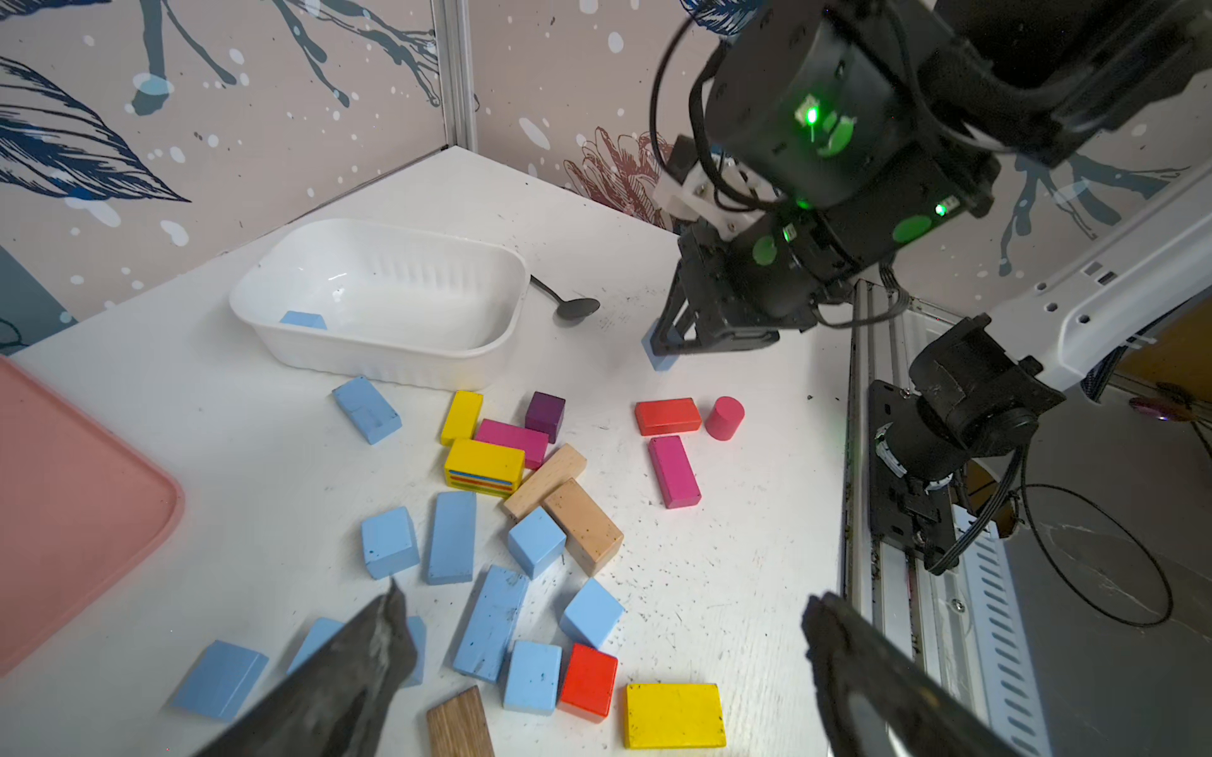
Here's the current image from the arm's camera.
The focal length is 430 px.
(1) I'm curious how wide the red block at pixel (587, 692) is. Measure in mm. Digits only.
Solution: 29
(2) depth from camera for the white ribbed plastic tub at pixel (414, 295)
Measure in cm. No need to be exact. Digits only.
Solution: 49
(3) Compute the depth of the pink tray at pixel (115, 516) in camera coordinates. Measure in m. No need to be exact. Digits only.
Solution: 0.29
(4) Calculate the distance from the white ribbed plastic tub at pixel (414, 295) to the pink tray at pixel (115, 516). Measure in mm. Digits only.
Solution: 288
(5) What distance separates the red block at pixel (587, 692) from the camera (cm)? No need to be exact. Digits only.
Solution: 25
